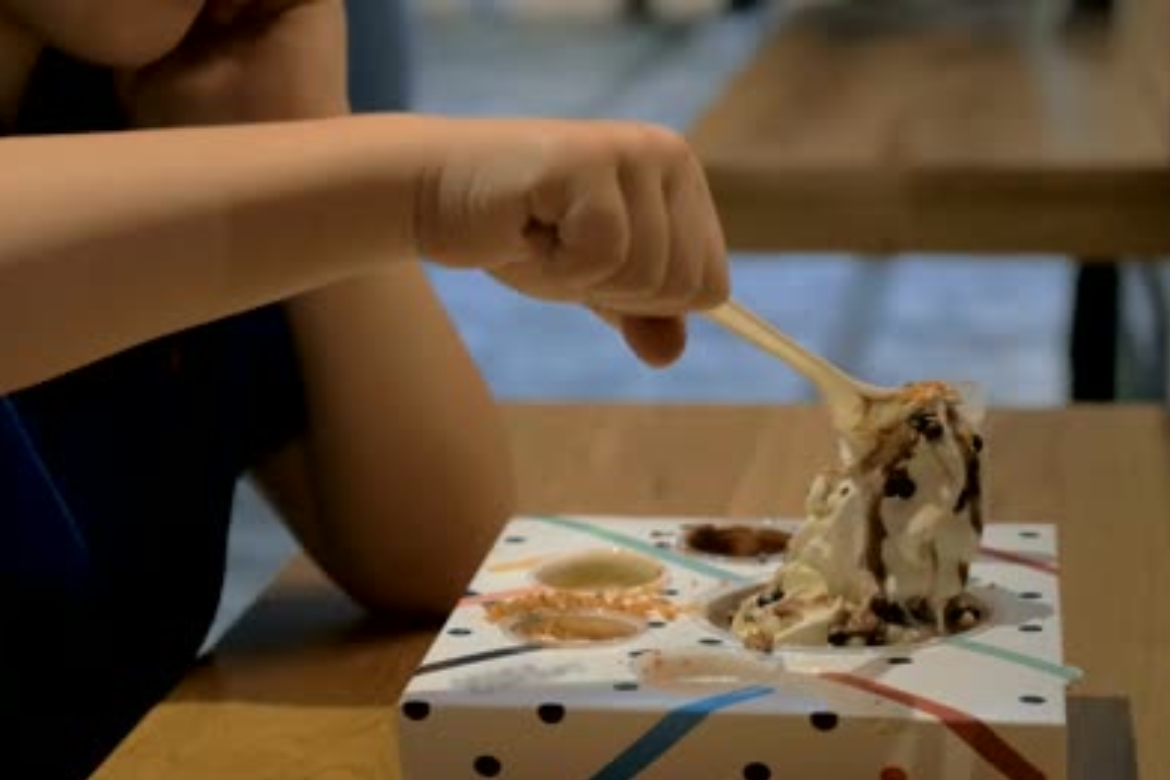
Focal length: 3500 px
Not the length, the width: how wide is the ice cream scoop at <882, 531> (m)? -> 0.058 metres
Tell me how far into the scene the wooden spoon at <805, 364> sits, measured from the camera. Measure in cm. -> 98.7 centimetres
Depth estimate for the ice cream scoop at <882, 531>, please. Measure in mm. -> 963 millimetres
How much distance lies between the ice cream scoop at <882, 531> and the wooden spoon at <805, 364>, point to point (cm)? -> 5.5 centimetres
